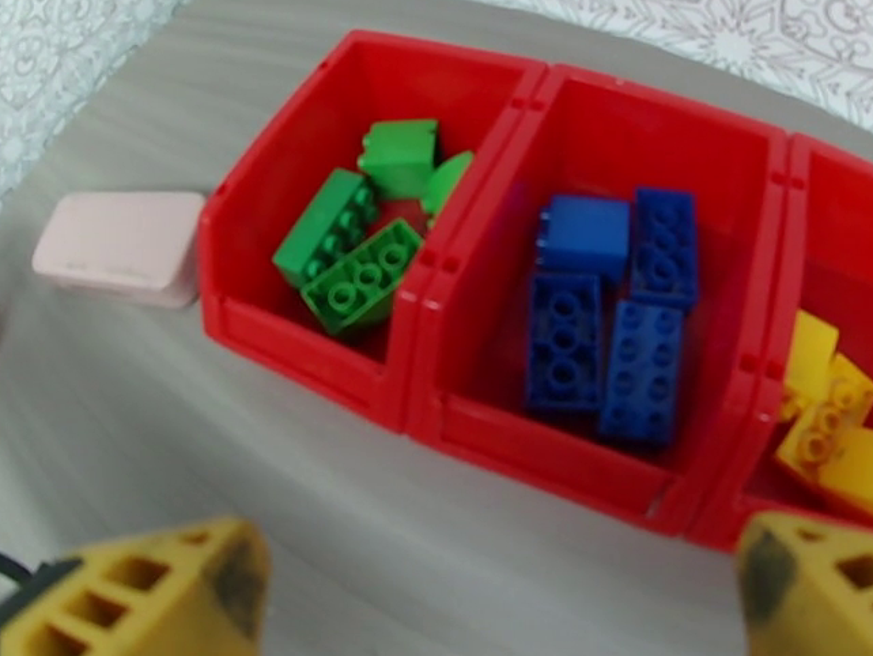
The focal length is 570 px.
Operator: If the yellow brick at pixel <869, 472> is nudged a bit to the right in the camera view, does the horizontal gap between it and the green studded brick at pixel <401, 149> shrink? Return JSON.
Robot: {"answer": "no"}
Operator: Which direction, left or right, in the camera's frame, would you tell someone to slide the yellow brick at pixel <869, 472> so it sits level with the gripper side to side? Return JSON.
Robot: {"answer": "left"}
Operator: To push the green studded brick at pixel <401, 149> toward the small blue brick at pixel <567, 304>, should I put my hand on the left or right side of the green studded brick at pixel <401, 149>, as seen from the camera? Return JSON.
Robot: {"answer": "left"}
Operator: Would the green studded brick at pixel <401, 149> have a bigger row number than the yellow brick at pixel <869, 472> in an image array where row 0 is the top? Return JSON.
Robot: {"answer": "no"}
